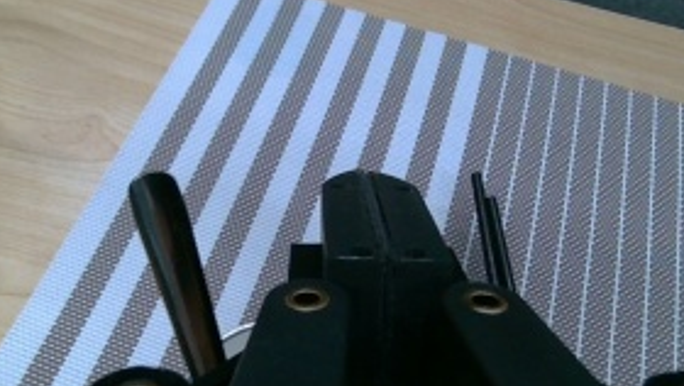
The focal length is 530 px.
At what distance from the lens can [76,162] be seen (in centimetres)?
23.5

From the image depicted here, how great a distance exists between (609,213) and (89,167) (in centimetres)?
23.6

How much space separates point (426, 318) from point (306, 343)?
0.023 metres

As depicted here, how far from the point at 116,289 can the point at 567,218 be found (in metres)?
0.197

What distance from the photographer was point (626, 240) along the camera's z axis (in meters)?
0.239

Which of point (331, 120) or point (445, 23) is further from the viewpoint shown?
point (445, 23)

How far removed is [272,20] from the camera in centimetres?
28.3

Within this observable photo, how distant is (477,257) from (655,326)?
0.251 feet

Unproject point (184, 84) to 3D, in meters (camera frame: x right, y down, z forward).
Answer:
(-0.078, -0.054, 0.259)

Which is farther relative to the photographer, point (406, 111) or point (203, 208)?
point (406, 111)

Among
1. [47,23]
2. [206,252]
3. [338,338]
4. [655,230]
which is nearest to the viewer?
[338,338]

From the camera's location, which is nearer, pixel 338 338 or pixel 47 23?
pixel 338 338

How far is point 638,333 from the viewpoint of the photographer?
0.718 feet

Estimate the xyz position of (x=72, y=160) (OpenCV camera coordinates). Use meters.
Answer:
(-0.122, -0.015, 0.235)

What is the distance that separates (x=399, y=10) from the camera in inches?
11.56

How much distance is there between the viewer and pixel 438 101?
26.6 centimetres

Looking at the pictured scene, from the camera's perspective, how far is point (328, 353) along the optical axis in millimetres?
62

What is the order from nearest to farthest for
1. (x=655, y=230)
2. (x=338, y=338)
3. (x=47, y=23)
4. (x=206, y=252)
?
(x=338, y=338)
(x=206, y=252)
(x=655, y=230)
(x=47, y=23)

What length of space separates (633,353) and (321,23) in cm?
21.3

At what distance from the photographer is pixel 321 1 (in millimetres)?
292

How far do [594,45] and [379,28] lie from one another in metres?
0.117

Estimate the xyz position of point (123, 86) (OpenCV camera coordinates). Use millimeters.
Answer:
(-107, -52, 256)

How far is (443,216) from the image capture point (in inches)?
9.32
